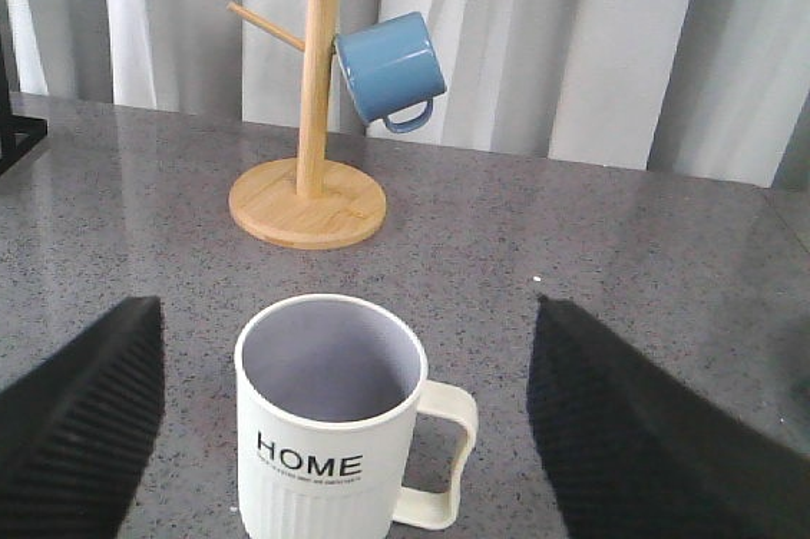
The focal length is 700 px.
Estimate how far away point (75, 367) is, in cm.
9.2
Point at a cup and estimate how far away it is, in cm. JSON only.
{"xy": [330, 442], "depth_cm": 27.5}
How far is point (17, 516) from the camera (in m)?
0.074
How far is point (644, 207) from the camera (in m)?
0.640
